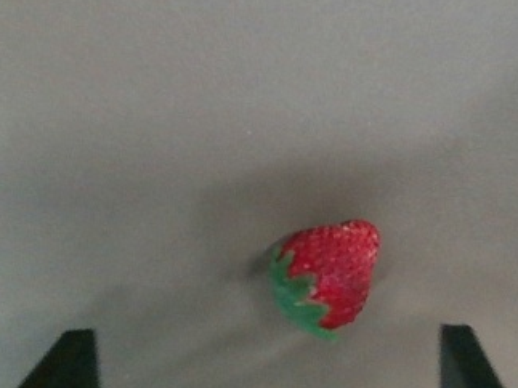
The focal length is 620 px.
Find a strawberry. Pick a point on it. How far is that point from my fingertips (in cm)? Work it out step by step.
Where the fingertips would meet: at (269, 337), depth: about 16.4 cm
Strawberry: at (323, 268), depth: about 18.6 cm
Forward = object depth - fingertip depth = 18.6 - 16.4 = 2.2 cm
Right of the fingertips: about 1.5 cm
Down from the fingertips: about -1.3 cm
Distance = sqrt(forward^2 + right^2 + down^2) = sqrt(2.2^2 + 1.5^2 + (-1.3)^2) = 3.0 cm
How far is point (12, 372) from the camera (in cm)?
21.6
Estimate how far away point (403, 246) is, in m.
0.20
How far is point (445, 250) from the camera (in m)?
0.20
